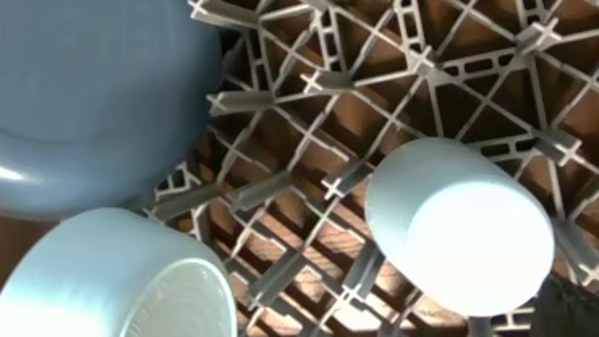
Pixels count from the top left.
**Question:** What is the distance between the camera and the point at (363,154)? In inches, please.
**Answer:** I'd say 13.3 in.

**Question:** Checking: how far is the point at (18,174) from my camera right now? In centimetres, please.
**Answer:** Estimated at 26.0 cm.

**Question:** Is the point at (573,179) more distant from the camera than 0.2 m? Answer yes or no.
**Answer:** yes

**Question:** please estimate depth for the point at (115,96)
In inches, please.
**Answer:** Approximately 10.8 in.

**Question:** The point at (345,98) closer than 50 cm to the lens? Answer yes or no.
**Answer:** yes

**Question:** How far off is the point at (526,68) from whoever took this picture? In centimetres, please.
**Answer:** Roughly 30.4 cm.

